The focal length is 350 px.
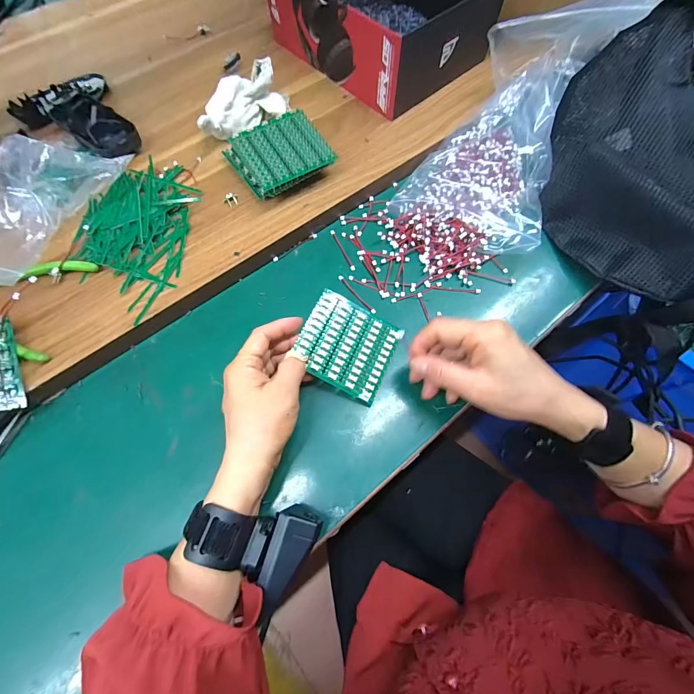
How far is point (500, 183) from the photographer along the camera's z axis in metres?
0.396

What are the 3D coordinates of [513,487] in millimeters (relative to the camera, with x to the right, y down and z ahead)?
(193, 163, 403)

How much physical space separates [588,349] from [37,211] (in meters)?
0.677

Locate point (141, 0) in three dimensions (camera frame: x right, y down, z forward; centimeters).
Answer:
(-30.7, -51.8, 52.2)

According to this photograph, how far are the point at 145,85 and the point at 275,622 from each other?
112.6cm

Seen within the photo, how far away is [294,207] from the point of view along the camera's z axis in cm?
38.4

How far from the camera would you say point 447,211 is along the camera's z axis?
1.235 ft

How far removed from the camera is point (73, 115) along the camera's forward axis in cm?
41.3

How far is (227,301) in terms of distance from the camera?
14.62 inches

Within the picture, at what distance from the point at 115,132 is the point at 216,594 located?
473 millimetres

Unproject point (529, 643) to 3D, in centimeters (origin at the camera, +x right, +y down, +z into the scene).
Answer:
(12.3, 20.0, 23.5)

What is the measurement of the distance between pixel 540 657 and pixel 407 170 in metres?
0.468

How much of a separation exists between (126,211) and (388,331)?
308 millimetres

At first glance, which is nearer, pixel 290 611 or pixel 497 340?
pixel 497 340

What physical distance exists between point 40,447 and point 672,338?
61.4 centimetres

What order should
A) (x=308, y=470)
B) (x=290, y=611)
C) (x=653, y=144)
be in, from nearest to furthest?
(x=308, y=470) → (x=653, y=144) → (x=290, y=611)

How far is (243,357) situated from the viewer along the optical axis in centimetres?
27.5

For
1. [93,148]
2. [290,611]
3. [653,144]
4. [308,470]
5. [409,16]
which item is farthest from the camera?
[290,611]

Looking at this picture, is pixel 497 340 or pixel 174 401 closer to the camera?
pixel 497 340

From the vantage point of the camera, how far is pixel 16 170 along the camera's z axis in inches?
13.38

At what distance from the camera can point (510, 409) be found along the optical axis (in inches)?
9.98

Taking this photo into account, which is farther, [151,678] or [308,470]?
[308,470]

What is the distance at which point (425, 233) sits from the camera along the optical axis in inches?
15.14
